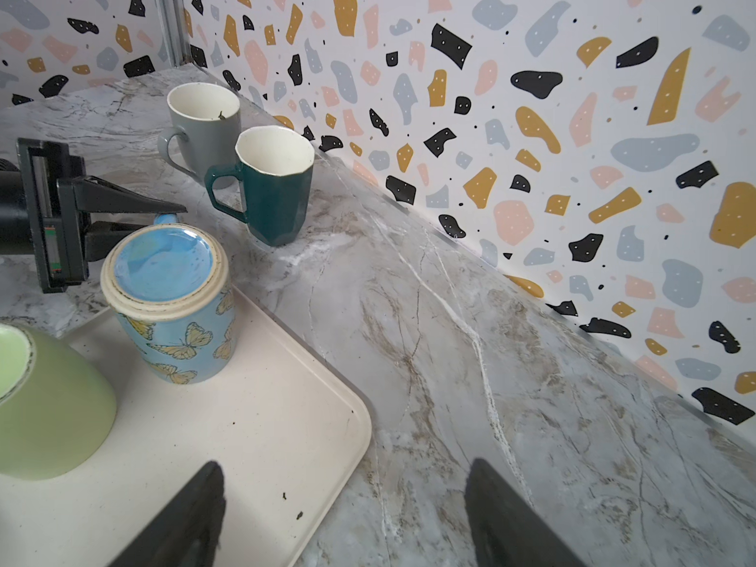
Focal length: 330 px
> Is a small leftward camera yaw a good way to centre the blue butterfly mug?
Yes
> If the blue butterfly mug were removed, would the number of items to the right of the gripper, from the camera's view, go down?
No
